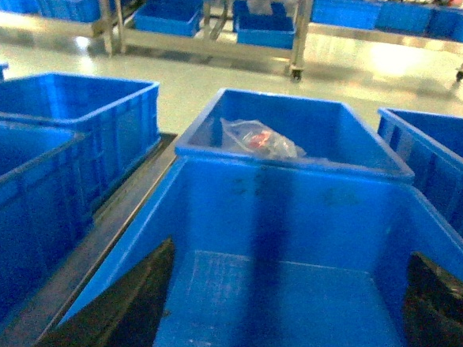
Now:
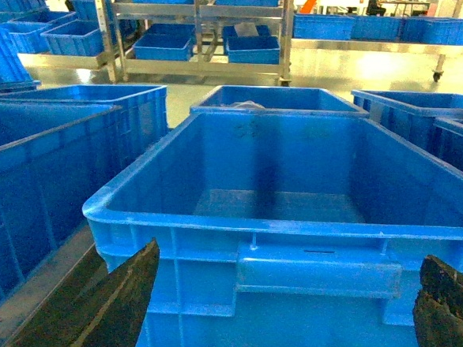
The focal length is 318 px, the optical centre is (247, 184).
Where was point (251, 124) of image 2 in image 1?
[255, 178]
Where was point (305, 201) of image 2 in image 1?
[316, 281]
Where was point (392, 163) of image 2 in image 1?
hidden
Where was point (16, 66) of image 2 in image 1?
out of view
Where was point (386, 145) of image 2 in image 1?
[450, 258]
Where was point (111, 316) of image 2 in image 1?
on the gripper
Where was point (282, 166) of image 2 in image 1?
[291, 231]
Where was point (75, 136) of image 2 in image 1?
out of view
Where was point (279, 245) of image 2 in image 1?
out of view
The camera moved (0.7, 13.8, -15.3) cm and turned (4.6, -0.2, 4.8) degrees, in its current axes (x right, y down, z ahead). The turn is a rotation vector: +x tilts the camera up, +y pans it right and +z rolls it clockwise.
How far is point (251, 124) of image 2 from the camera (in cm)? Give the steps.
Match in image 1: (255, 178)
Lens distortion: small
With the camera's turn undone = (255, 178) rotated by (-4.6, 0.2, -4.8) degrees = (257, 203)
Shift in y = 203 - 124 = 79 px
Pixels from centre = 203 - 184 = 19 px
Depth = (focal length * move down - pixels from centre * move ahead) / shift = (318 * 13.8 - 19 * (-15.3)) / 79 = (4388.4 - (-290.7)) / 79 = 4679.1 / 79 = 59.2 cm
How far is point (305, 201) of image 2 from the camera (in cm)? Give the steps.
Match in image 1: (316, 281)
Lens distortion: small
With the camera's turn undone = (316, 281) rotated by (-4.6, 0.2, -4.8) degrees = (328, 303)
Shift in y = 303 - 201 = 102 px
Pixels from centre = 303 - 184 = 119 px
Depth = (focal length * move down - pixels from centre * move ahead) / shift = (318 * 13.8 - 119 * (-15.3)) / 102 = (4388.4 - (-1820.7)) / 102 = 6209.1 / 102 = 60.9 cm
